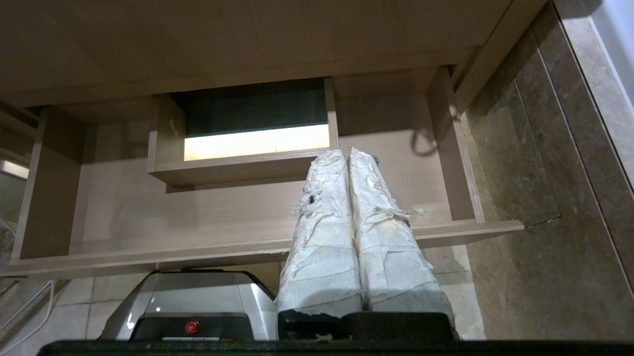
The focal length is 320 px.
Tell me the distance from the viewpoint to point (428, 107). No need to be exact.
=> 33 inches
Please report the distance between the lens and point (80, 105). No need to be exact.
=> 30 inches
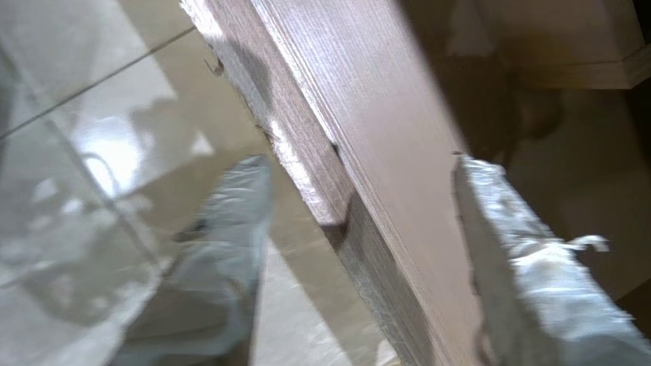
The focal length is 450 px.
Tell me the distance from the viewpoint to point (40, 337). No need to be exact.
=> 23 inches
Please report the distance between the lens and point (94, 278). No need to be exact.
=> 23 inches
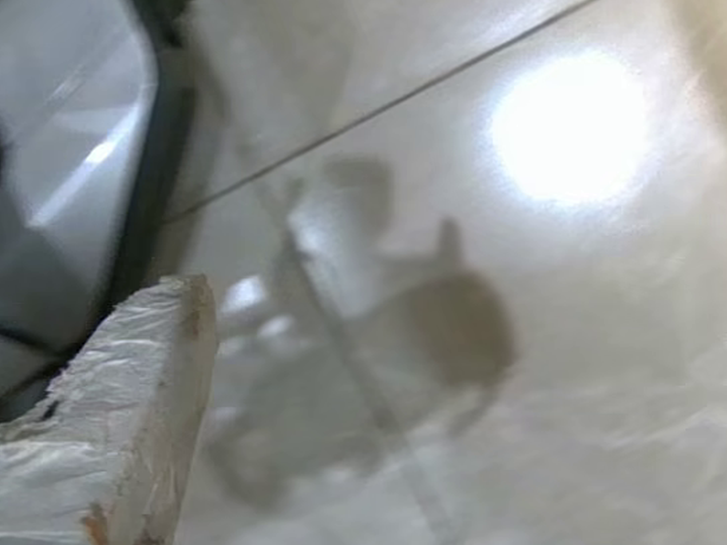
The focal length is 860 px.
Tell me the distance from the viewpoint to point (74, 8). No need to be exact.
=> 17 inches
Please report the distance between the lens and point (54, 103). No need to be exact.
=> 18 inches
